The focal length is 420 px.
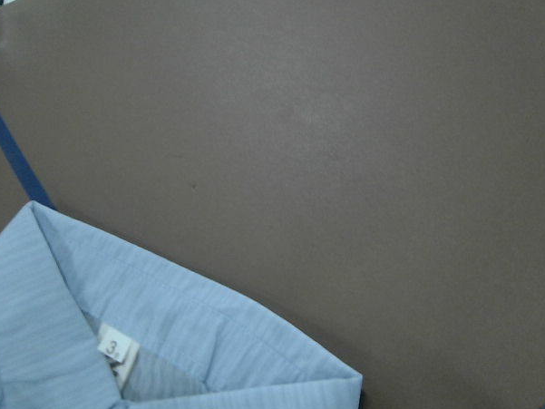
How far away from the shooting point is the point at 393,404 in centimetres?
17.8

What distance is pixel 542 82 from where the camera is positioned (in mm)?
210

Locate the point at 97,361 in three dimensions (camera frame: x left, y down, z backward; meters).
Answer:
(0.086, 0.078, -0.209)

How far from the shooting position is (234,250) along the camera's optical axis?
0.217m

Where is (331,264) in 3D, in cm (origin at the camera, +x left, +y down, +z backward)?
(-2.9, 2.9, -20.3)

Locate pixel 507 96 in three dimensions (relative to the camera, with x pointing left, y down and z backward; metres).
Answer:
(-0.120, -0.055, -0.212)

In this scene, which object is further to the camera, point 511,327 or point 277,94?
point 277,94

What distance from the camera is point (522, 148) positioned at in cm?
20.1

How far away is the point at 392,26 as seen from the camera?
240 mm

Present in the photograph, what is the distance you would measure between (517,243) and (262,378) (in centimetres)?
13.0

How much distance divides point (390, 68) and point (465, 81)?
0.040m

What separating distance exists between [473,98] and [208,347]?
0.600ft

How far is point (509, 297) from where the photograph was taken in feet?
0.594

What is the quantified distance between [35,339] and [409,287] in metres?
0.191

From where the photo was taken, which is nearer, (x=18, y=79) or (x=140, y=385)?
(x=140, y=385)

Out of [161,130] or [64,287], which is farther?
[161,130]

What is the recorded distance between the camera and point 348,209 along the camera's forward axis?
210mm

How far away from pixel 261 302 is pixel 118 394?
0.264 feet

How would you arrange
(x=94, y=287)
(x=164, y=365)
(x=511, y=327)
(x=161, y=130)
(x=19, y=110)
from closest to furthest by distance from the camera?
(x=511, y=327) < (x=164, y=365) < (x=94, y=287) < (x=161, y=130) < (x=19, y=110)

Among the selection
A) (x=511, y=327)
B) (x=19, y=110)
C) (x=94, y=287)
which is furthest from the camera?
(x=19, y=110)

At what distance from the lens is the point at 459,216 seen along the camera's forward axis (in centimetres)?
19.8

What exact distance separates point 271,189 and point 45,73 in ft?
0.598

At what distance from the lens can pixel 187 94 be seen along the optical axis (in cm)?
25.4
